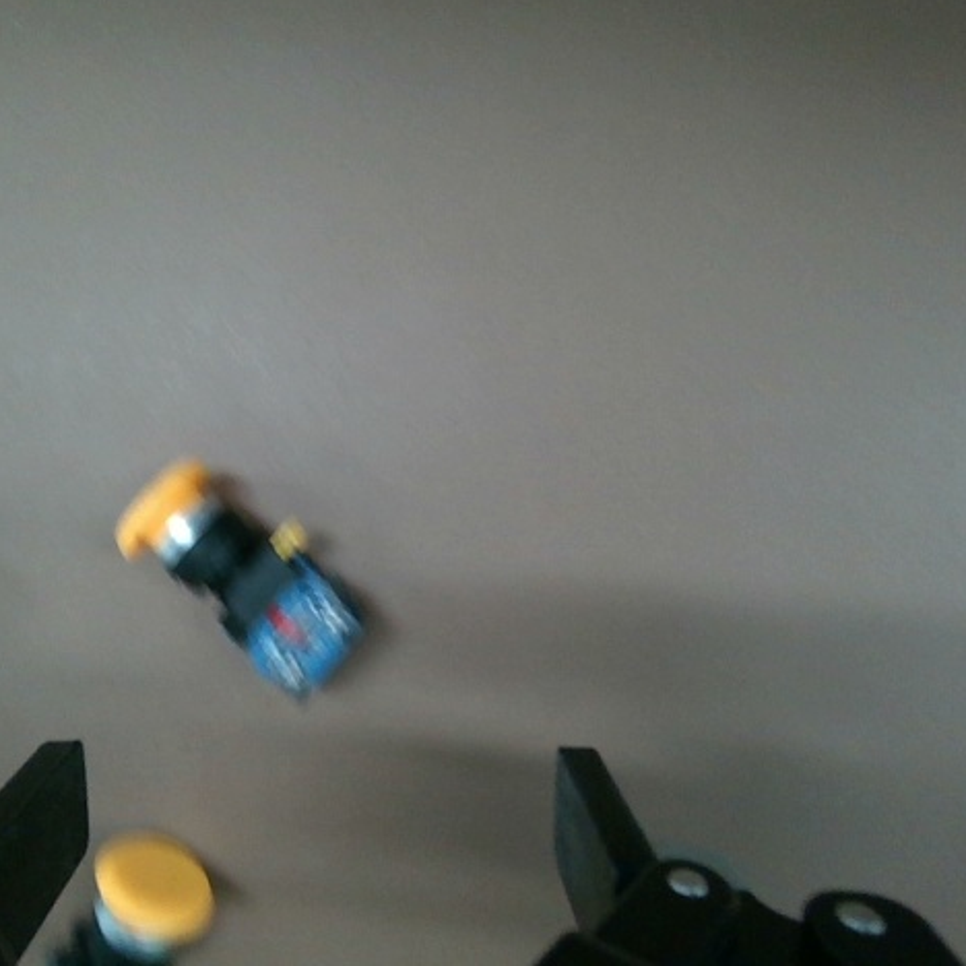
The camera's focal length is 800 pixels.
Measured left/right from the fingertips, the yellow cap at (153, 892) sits 6.1 centimetres to the left.
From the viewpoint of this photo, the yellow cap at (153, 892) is 25.4 centimetres away.
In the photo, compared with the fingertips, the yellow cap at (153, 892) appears lower.
